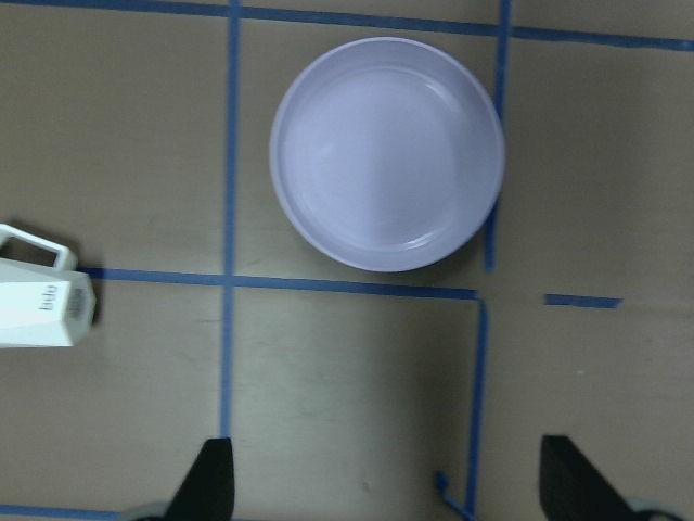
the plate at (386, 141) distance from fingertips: 33.7 cm
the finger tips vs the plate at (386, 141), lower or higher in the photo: lower
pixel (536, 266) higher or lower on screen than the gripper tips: higher
